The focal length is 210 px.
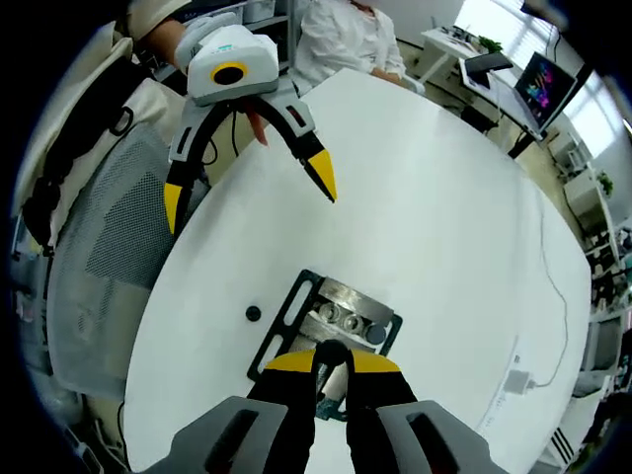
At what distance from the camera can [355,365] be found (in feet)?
0.294

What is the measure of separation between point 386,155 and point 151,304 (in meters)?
0.428

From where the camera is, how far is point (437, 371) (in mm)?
220

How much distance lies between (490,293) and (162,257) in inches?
20.49

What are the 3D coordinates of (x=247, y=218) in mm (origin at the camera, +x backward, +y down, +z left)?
(-259, -43, 105)

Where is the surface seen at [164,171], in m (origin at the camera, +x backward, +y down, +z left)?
(-0.206, -0.109, 0.222)

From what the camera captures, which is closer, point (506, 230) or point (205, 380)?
point (205, 380)

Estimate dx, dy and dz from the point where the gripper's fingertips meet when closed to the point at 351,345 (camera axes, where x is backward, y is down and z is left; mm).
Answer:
(-58, 27, -19)

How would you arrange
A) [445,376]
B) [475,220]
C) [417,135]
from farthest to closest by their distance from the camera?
[417,135] > [475,220] > [445,376]

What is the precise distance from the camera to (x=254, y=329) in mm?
223

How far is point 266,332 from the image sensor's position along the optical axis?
223 mm

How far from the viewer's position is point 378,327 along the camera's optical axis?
173mm

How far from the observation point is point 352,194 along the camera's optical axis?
27.9 centimetres

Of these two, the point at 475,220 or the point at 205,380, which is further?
the point at 475,220

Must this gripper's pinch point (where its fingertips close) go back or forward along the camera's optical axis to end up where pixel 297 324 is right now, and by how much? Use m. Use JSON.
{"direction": "forward", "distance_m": 0.091}

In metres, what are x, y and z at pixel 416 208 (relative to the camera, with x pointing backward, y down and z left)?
(-0.280, -0.061, -0.129)

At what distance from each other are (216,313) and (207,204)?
15.2cm

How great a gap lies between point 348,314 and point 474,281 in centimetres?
21.4

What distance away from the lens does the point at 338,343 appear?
4.76 inches

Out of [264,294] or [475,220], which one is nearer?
[264,294]

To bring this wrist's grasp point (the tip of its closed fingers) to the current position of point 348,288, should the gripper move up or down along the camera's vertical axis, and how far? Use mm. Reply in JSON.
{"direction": "up", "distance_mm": 25}

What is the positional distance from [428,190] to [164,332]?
17.45 inches

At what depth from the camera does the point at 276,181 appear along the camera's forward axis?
0.908 feet

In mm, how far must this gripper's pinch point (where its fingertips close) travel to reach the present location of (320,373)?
83

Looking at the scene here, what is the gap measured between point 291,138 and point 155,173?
20.7cm

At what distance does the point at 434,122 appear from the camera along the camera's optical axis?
0.348 m

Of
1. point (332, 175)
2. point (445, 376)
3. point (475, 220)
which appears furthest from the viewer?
point (475, 220)
